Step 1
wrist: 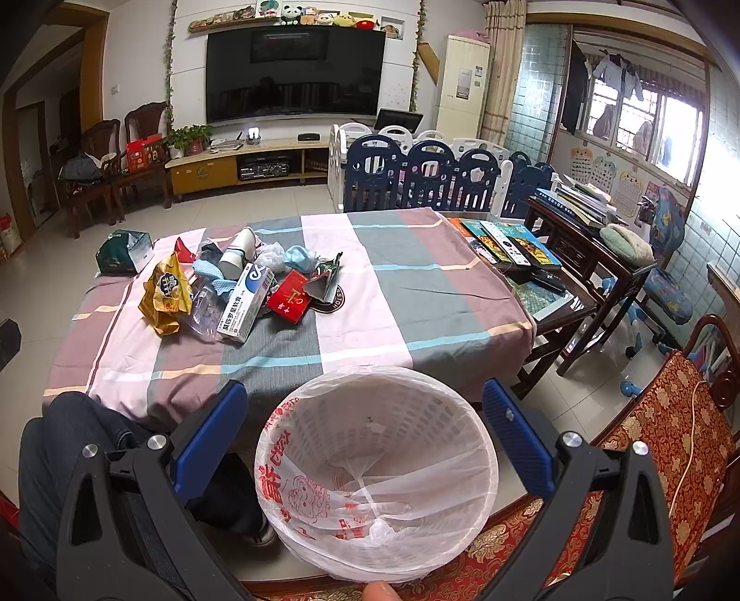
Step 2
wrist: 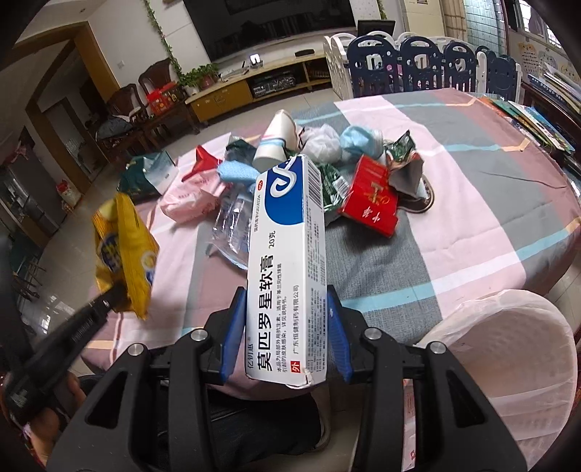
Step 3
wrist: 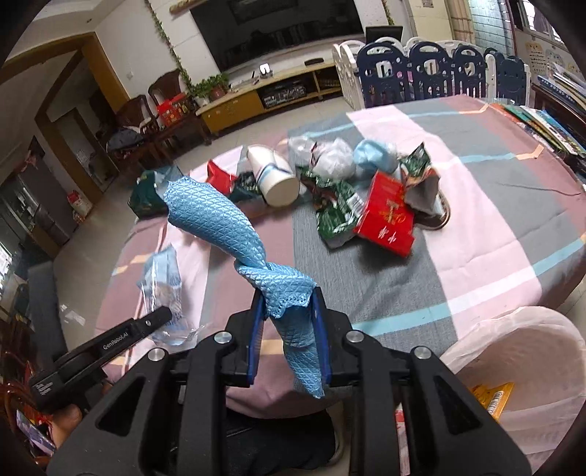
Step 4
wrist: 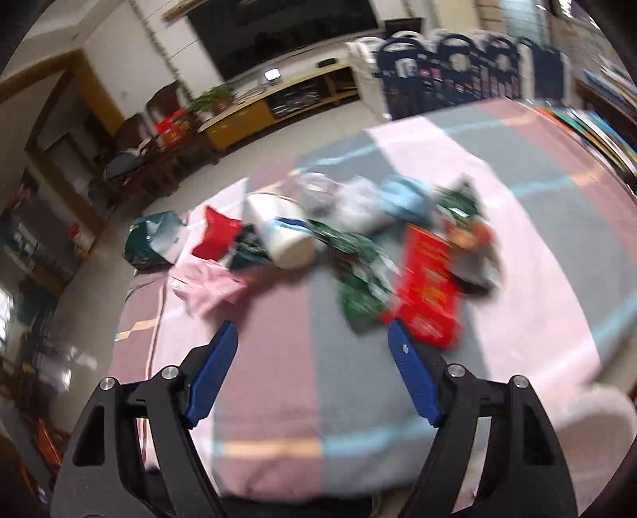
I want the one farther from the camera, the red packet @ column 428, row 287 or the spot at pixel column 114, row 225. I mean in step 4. The spot at pixel column 114, row 225
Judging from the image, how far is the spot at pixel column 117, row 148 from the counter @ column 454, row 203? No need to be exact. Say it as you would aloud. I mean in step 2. Three thousand fifty millimetres
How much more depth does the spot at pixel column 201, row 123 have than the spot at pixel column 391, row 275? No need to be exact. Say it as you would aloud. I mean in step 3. One thousand eight hundred thirty-eight millimetres
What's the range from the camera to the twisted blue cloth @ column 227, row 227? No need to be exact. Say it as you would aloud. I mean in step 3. One hundred nine millimetres
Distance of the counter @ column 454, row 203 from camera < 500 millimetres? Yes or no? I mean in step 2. Yes
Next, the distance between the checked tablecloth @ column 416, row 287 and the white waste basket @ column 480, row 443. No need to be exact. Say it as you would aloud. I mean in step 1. Three hundred twenty-five millimetres
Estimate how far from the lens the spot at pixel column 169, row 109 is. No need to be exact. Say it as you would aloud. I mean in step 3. One thousand eight hundred twenty-four millimetres
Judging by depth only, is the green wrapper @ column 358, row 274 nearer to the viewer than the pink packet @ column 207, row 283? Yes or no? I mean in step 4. Yes
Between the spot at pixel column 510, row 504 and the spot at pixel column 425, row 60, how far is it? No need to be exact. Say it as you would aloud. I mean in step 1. Three thousand five hundred one millimetres
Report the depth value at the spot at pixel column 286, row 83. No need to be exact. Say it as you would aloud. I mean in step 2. One thousand eight hundred seventy-seven millimetres
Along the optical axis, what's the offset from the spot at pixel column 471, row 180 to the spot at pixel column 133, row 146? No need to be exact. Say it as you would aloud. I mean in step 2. One thousand nine hundred seventy-nine millimetres
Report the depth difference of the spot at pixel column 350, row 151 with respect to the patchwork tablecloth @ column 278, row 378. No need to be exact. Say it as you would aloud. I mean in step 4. Two hundred two millimetres
